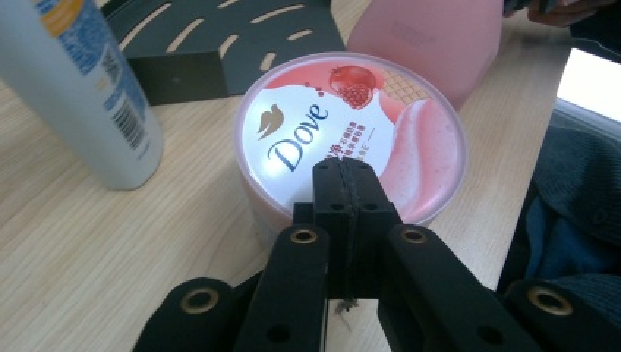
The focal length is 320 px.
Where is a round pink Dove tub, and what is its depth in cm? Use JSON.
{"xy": [350, 144], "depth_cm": 11.5}
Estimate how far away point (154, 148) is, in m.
0.192
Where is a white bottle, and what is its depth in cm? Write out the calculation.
Pixel: (81, 88)
Edges: (35, 112), (127, 62)
Apparent size = sqrt((127 - 35)^2 + (112 - 62)^2) = 105 px
Actual size ≈ 4.7 cm
Depth = focal length * actual size / apparent size = 320 * 4.7 / 105 = 14.3 cm
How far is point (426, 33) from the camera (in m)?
0.156
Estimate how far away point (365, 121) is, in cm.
12.4
